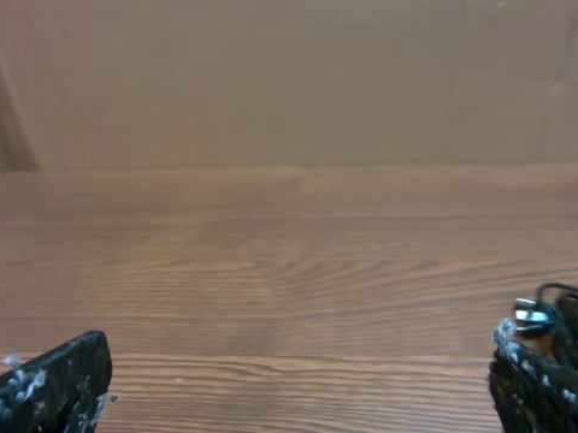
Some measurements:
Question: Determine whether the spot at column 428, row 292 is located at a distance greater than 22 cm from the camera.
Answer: Yes.

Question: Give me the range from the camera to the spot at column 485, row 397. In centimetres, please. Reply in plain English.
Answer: Around 25.6 cm.

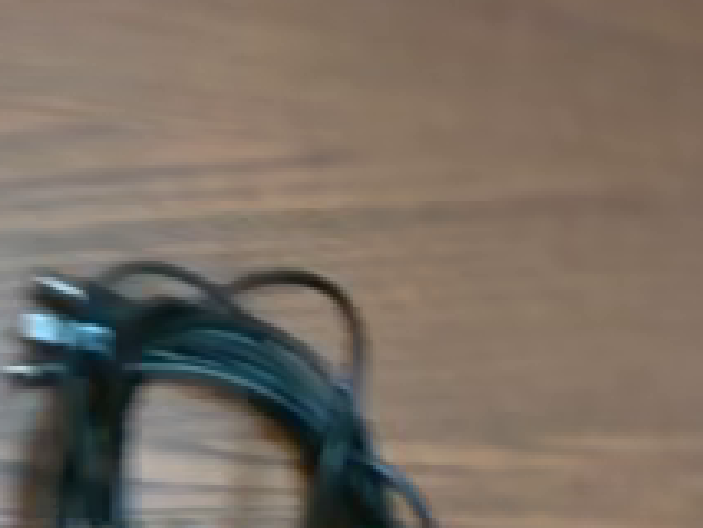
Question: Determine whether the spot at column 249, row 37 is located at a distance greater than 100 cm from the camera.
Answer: No.

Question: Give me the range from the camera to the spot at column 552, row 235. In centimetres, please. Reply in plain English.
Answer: Around 49.2 cm.

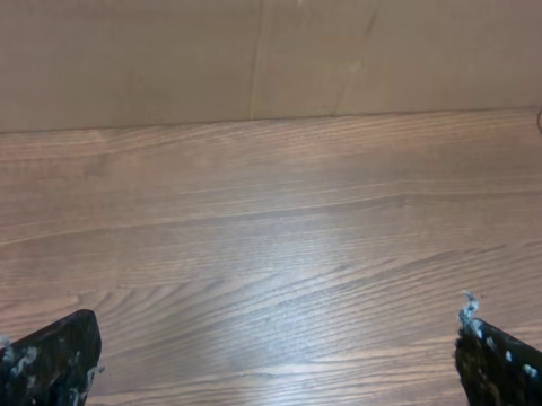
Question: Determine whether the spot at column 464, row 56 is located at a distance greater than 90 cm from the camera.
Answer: No.

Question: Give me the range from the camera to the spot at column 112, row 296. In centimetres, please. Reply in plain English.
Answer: Around 48.8 cm.

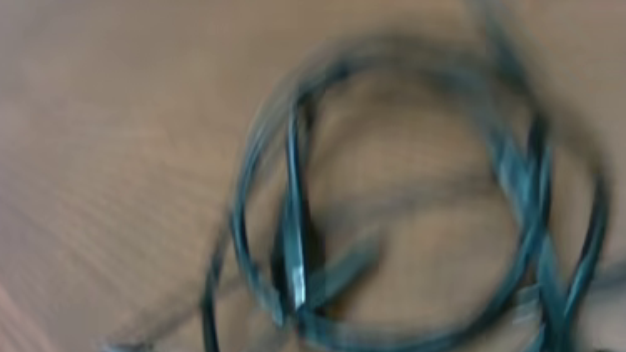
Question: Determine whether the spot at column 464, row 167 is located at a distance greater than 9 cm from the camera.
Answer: Yes.

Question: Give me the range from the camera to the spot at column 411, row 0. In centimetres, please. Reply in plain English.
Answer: Around 26.7 cm.

